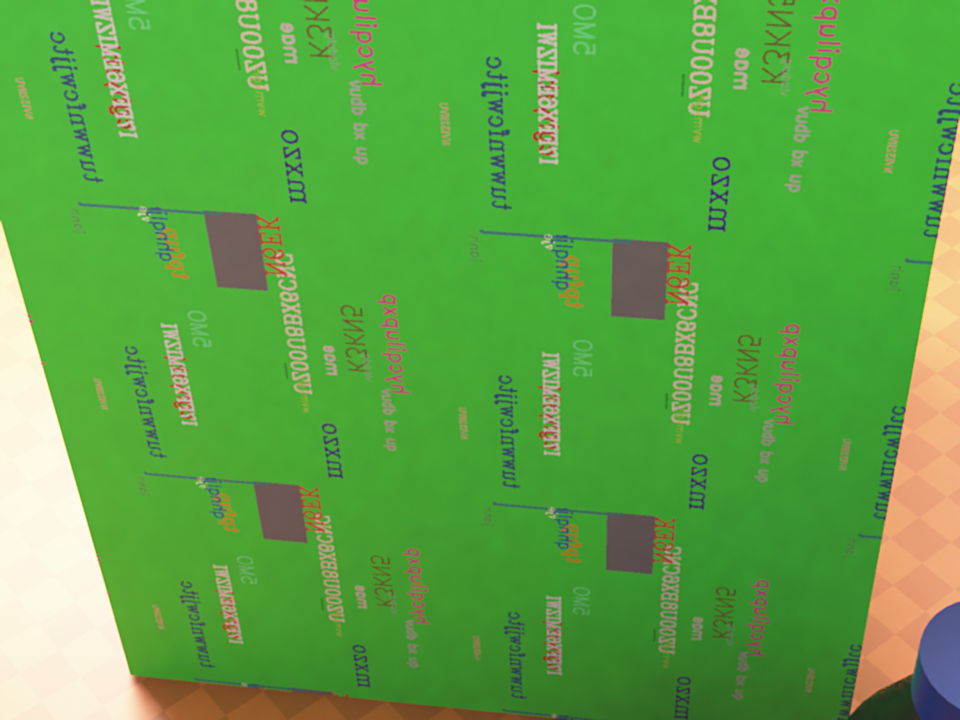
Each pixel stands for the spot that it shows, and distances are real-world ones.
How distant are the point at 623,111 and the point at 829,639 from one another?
0.18m

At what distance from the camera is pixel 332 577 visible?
1.640 feet

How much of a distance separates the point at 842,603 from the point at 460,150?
0.17 m

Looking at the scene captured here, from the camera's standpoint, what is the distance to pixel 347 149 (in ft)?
1.29

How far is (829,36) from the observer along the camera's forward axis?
1.169ft

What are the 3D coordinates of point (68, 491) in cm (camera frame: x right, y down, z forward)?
(-13.3, 4.2, 60.0)

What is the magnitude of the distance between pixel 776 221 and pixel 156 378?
6.21 inches

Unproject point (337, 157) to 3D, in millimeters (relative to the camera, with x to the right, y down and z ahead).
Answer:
(-30, -43, 395)

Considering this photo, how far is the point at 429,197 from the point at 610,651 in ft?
0.53

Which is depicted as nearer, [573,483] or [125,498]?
[573,483]

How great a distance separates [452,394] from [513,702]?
0.12 m

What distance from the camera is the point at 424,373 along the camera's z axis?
43.9 cm

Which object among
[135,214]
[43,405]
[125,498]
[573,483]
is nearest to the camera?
[135,214]

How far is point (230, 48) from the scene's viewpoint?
1.243 ft

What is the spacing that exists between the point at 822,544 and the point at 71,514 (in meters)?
0.25

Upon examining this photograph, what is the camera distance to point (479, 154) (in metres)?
0.39

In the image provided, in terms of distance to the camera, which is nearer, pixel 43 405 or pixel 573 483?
pixel 573 483

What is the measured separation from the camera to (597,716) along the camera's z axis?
52.8 centimetres

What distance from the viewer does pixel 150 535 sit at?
0.50m

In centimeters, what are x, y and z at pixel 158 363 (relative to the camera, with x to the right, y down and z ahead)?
(-7.8, 0.1, 44.9)

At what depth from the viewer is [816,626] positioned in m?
0.48

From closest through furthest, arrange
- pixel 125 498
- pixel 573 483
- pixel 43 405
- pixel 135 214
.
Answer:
pixel 135 214 < pixel 573 483 < pixel 125 498 < pixel 43 405

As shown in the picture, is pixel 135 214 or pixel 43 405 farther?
pixel 43 405
